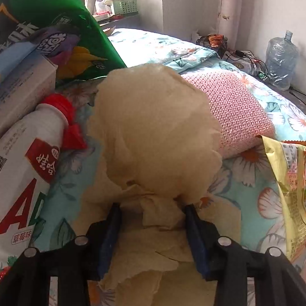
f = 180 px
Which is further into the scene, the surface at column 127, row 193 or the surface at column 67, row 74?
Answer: The surface at column 67, row 74
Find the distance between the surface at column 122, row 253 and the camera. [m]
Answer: 0.092 m
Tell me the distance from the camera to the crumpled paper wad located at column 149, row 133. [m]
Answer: 0.089 m
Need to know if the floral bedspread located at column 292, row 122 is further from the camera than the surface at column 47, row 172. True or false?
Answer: True
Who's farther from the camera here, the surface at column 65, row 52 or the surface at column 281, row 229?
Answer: The surface at column 65, row 52
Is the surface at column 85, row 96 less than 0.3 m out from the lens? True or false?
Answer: True
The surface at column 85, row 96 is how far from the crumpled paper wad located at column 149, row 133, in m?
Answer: 0.145 m
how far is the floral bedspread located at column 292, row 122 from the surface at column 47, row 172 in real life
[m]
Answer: 0.263 m
